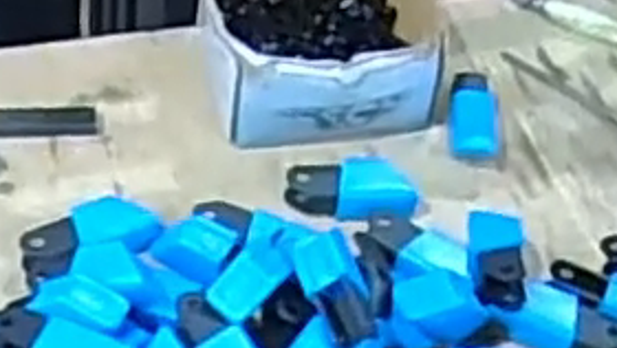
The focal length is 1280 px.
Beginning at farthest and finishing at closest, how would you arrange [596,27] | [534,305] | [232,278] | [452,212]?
[596,27] → [452,212] → [534,305] → [232,278]

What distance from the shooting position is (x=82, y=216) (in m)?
0.809

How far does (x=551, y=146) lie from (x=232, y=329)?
331 millimetres

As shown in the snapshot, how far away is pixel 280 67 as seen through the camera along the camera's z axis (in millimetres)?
859

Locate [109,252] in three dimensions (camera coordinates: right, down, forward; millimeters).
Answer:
(-119, 47, 759)

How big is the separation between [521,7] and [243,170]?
1.017 feet

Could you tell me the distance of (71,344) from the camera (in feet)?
2.305

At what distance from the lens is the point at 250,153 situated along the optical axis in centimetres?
90.2

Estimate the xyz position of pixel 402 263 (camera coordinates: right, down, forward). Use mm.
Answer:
(59, 56, 806)

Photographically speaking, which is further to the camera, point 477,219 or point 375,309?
point 477,219

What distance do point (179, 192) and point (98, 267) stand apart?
0.130 metres

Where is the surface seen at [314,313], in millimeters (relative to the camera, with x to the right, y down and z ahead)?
(3, 81, 737)

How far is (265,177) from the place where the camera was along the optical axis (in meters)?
0.893

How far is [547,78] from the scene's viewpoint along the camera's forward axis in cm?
101.0

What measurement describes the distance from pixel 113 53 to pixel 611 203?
37.8 centimetres

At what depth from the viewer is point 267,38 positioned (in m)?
0.964

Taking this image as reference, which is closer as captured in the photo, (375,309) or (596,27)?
(375,309)

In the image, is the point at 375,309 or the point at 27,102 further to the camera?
the point at 27,102

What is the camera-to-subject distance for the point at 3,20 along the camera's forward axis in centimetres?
137.4

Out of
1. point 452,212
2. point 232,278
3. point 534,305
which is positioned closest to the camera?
point 232,278

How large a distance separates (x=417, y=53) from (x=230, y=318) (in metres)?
0.253

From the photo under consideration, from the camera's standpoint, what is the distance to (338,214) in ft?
2.792

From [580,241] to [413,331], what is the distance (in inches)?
6.39
